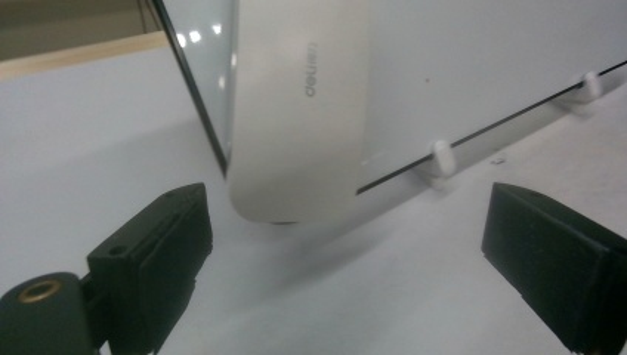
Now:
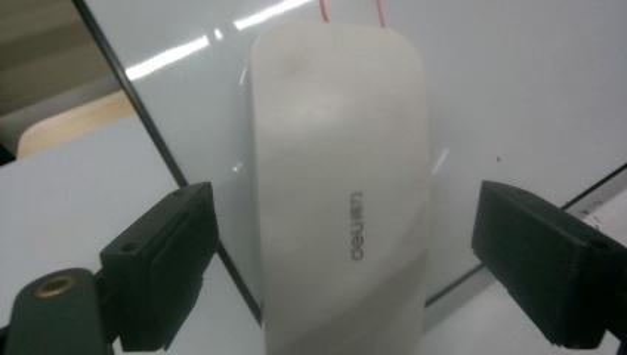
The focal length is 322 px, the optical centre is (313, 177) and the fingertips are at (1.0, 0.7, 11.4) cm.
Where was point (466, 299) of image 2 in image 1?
[397, 203]
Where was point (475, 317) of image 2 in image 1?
[406, 214]
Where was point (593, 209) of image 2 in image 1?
[508, 144]
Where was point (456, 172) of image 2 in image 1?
[391, 87]
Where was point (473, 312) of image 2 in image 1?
[405, 211]
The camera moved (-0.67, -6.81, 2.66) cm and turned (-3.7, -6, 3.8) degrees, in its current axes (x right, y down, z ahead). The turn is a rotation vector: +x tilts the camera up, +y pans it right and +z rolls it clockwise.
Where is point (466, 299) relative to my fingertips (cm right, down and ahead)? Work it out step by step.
Match in image 1: (397, 203)
Lens distortion: small
Without the rotation = (397, 203) rotated by (3.7, 6, -3.8) degrees = (435, 176)
Shift in y = 176 - 299 = -123 px
Pixels from centre = 176 - 177 = -1 px
Depth = (focal length * move down - pixels from centre * move ahead) / shift = (322 * (-6.81) - (-1) * 2.66) / (-123) = (-2192.82 - (-2.66)) / (-123) = -2190.16 / (-123) = 17.8 cm
Right of the camera = (x - centre x) * depth / focal length = (466 - 313) * 17.8 / 322 = 8.5 cm
Down from the camera = (y - centre y) * depth / focal length = (299 - 177) * 17.8 / 322 = 6.7 cm
From the fingertips = (right, down, depth) - fingertips = (8.5, 6.7, 17.8) - (1.0, 0.7, 11.4) = (7.5, 6.0, 6.4) cm
Between the fingers? no
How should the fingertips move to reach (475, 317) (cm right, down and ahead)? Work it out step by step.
Match in image 1: (406, 214)
Lens distortion: small
Without the rotation = (406, 214) rotated by (3.7, 6, -3.8) degrees = (445, 186)
Shift in y = 186 - 317 = -131 px
Pixels from centre = 186 - 177 = 9 px
Depth = (focal length * move down - pixels from centre * move ahead) / shift = (322 * (-6.81) - 9 * 2.66) / (-131) = (-2192.82 - 23.94) / (-131) = -2216.76 / (-131) = 16.9 cm
Right of the camera = (x - centre x) * depth / focal length = (475 - 313) * 16.9 / 322 = 8.5 cm
Down from the camera = (y - centre y) * depth / focal length = (317 - 177) * 16.9 / 322 = 7.3 cm
From the fingertips = (right, down, depth) - fingertips = (8.5, 7.3, 16.9) - (1.0, 0.7, 11.4) = (7.5, 6.6, 5.5) cm
Between the fingers? no
